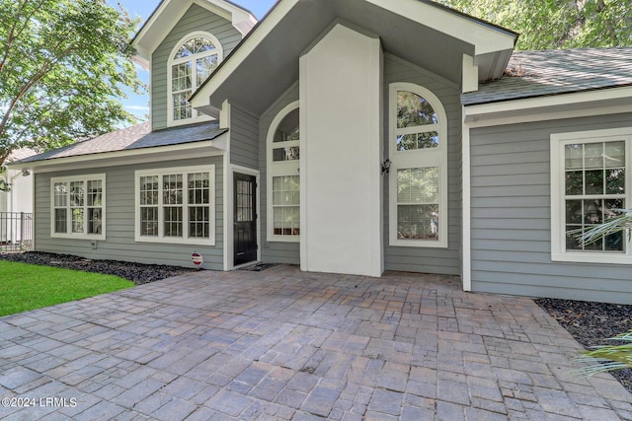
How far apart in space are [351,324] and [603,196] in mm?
3921

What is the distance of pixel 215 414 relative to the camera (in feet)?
6.12

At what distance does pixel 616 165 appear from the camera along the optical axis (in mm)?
3936

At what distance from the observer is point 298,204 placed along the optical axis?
6.88 m

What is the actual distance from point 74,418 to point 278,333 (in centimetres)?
169

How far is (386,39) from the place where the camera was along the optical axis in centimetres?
563

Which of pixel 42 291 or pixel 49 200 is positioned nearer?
pixel 42 291

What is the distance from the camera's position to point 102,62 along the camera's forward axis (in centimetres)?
1028

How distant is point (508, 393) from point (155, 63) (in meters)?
10.1

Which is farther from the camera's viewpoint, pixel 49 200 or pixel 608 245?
pixel 49 200

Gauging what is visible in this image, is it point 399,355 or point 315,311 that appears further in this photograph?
point 315,311

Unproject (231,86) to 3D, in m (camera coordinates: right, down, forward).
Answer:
(-1.79, -2.64, 6.08)

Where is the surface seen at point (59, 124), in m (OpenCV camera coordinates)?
(-9.97, -3.34, 11.14)

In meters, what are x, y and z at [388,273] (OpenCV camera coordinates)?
(1.49, 1.30, 5.87)

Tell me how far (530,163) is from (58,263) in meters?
10.3

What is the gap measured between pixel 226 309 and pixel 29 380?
1.92 meters

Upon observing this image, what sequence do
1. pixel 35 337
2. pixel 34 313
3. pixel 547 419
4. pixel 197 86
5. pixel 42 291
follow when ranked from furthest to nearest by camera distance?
pixel 197 86 > pixel 42 291 > pixel 34 313 > pixel 35 337 > pixel 547 419

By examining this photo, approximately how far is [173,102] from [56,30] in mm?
4550

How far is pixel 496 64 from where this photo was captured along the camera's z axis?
448 cm

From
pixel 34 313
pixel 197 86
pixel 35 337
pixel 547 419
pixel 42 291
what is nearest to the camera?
pixel 547 419

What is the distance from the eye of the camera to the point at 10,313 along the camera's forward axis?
12.2 feet

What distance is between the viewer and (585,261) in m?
4.03

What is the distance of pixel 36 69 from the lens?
31.1 ft
